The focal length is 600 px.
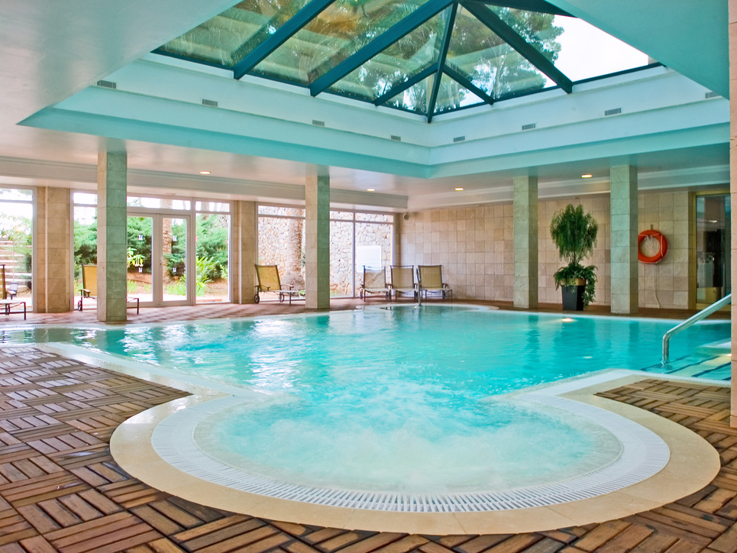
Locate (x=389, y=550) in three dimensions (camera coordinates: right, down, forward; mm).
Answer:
(75, 963, 2121)

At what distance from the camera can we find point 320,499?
103 inches

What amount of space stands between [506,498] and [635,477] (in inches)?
26.3

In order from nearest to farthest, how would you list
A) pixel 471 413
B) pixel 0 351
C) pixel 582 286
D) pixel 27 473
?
pixel 27 473 < pixel 471 413 < pixel 0 351 < pixel 582 286

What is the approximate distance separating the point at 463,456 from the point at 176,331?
281 inches

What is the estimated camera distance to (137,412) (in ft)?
13.4

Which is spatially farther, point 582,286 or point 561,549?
point 582,286

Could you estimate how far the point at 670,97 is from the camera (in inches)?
414

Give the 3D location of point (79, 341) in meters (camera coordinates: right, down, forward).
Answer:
(-3.96, 0.89, 8.24)

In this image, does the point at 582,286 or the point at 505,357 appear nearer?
the point at 505,357

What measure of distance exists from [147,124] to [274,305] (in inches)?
263

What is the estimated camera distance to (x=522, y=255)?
14.5 meters

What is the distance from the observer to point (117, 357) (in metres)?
6.83

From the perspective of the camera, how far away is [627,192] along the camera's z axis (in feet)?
41.5

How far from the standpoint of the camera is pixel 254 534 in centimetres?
224

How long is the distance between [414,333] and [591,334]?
9.30ft

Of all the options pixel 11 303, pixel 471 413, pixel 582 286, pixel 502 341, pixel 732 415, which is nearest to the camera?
pixel 732 415

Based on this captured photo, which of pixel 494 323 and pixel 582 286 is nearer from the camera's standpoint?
pixel 494 323

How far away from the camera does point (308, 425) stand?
419 cm

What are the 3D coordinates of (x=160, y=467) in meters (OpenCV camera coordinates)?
(-1.01, 0.93, 2.94)

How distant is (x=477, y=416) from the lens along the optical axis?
4469 mm

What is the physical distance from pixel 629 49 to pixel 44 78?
8934 millimetres

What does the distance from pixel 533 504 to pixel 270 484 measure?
1.19 m
